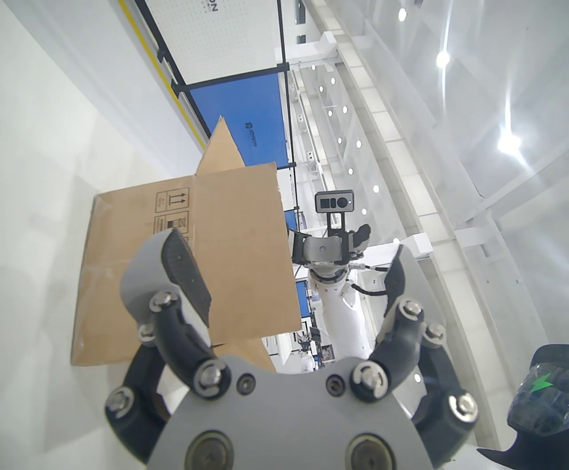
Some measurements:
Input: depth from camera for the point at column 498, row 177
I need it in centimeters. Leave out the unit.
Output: 348
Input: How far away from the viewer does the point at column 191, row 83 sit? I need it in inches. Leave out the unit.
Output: 79
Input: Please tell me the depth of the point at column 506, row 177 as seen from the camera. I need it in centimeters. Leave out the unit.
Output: 335
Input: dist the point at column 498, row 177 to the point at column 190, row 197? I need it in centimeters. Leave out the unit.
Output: 501
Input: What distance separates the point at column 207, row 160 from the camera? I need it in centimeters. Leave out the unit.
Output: 33
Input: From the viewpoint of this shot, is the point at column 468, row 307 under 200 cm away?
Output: No.
